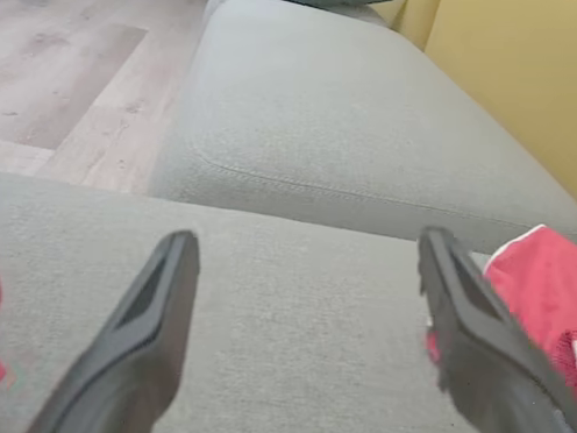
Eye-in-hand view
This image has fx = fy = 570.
Q: Say the depth of the surface at (348, 397).
A) 22 inches B) 41 inches C) 12 inches D) 77 inches
A: C
Q: Measure the surface at (348, 397) to the surface at (521, 199), straight line.
A) 36 inches B) 19 inches
A: B
Q: Depth check: is the surface at (443, 130) in front of the surface at (492, 194) from the camera's point of view?
A) Yes B) No
A: B
Q: Tell me whether the surface at (133, 94) is closer to the camera than the surface at (496, 211).
A) No B) Yes
A: A
